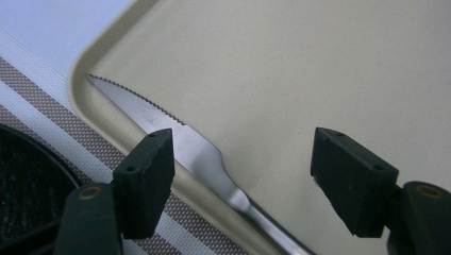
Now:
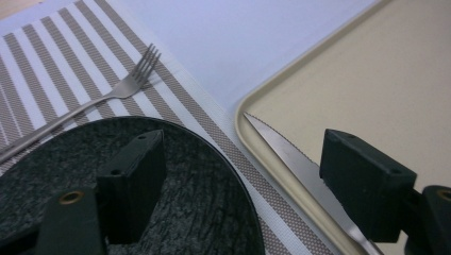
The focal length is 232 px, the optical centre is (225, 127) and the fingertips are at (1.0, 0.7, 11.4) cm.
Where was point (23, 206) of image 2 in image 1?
out of view
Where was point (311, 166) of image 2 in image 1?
[181, 130]
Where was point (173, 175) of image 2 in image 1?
out of view
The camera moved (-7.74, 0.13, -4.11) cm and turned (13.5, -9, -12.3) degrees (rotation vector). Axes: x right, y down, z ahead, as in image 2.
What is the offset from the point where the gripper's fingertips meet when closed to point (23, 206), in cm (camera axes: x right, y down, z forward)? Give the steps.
Match in image 1: out of view, so can't triangulate
Depth by eye ≈ 17.3 cm
Right of the camera ≈ -15.2 cm
Down from the camera ≈ 6.0 cm
Offset = (right, down, depth) − fingertips = (-15.2, 6.0, 17.3) − (1.0, 0.7, 11.4) = (-16.2, 5.3, 5.9) cm
Would the fingertips close on that exact spot? no
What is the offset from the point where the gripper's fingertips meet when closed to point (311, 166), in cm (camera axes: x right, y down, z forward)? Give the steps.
Match in image 1: (181, 130)
Lens distortion: small
Corrected for the turn = (181, 130) rotated by (-13.5, 9, 12.3) degrees = (212, 179)
Disparity in x = 212 − 311 = -99 px
Pixels from centre = 212 − 225 = -13 px
Depth = (focal length × move right − pixels from centre × move ahead) ÷ disparity = (232 × (-7.74) − (-13) × (-4.11)) ÷ (-99) = (-1795.68 − 53.43) ÷ (-99) = -1849.11 ÷ (-99) = 18.7 cm
Right of the camera = (x − centre x) × depth ÷ focal length = (311 − 225) × 18.7 ÷ 232 = 6.9 cm
Down from the camera = (y − centre y) × depth ÷ focal length = (166 − 127) × 18.7 ÷ 232 = 3.1 cm
Offset = (right, down, depth) − fingertips = (6.9, 3.1, 18.7) − (1.0, 0.7, 11.4) = (5.9, 2.4, 7.3) cm
Would the fingertips close on that exact spot? no
